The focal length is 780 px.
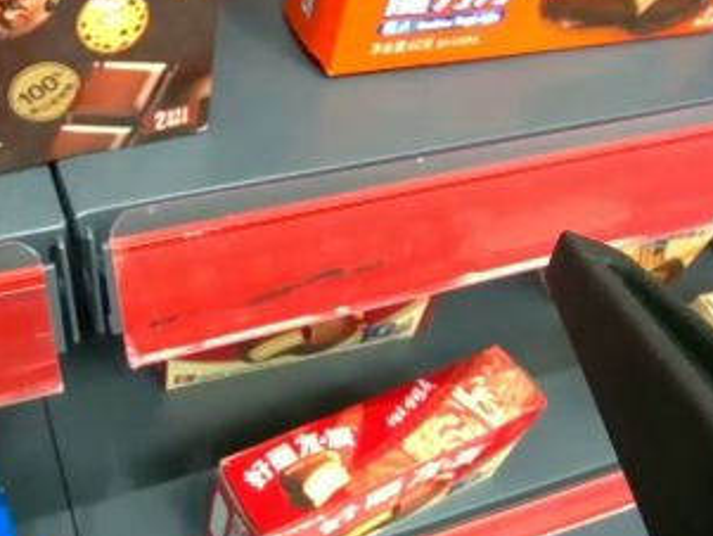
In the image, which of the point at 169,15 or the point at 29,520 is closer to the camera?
the point at 169,15

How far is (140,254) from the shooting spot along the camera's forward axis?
207 millimetres

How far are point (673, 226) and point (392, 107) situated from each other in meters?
0.117

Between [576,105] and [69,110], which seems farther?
[576,105]

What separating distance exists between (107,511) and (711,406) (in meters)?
0.525

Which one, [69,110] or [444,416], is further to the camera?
[444,416]

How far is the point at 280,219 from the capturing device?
0.223 m

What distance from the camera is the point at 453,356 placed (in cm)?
69.7

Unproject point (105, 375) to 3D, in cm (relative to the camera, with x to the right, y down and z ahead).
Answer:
(-20.4, 8.8, 60.4)

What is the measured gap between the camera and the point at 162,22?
0.201 meters

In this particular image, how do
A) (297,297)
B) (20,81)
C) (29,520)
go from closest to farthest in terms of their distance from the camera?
1. (20,81)
2. (297,297)
3. (29,520)

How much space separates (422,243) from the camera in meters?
0.253

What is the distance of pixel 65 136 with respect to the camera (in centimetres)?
21.0

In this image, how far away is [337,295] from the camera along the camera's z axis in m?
0.246

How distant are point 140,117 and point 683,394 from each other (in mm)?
168

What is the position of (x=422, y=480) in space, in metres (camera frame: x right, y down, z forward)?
(0.041, 0.141, 0.531)

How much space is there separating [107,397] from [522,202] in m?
0.433

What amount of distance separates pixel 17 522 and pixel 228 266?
1.328 feet

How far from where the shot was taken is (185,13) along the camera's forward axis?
7.96 inches

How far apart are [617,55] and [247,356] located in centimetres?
39.2

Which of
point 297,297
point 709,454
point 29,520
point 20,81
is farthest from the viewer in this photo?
point 29,520

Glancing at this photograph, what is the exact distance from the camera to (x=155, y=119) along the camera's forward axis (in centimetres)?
22.3

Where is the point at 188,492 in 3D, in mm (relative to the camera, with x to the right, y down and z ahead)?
(-126, 168, 567)
